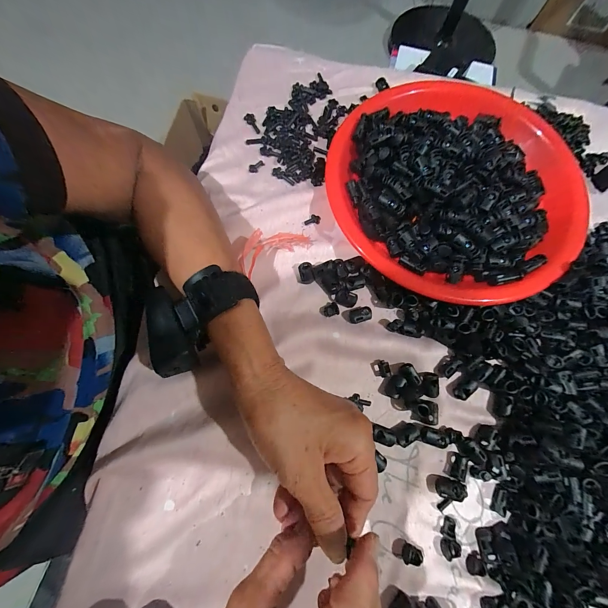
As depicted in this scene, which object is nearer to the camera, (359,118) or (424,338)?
(424,338)

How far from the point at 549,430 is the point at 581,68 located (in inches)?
64.99

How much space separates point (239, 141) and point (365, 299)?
0.231 meters

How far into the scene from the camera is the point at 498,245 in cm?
25.2

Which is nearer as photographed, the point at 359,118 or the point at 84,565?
the point at 84,565

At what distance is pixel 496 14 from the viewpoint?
1019 mm

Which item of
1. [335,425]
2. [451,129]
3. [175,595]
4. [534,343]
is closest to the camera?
[335,425]

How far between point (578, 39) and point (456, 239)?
1.542 metres

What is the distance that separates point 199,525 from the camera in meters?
0.212

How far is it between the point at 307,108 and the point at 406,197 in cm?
17.1

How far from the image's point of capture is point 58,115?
0.186 m

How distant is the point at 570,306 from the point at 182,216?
1.137 ft

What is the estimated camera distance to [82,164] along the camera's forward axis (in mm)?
186

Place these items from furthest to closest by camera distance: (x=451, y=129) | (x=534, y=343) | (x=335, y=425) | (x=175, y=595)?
(x=451, y=129)
(x=534, y=343)
(x=175, y=595)
(x=335, y=425)

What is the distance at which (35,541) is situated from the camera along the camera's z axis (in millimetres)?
263

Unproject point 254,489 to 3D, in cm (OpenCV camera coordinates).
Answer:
(-4.0, 15.2, 22.2)

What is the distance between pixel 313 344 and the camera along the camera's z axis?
0.250 metres

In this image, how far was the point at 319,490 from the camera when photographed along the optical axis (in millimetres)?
166

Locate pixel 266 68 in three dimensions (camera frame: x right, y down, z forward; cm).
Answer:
(-4.7, -29.9, 34.4)

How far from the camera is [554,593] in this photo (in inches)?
7.52

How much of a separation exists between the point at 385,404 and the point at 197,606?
207mm

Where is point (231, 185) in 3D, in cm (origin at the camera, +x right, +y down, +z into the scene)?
(-8.0, -13.0, 29.6)
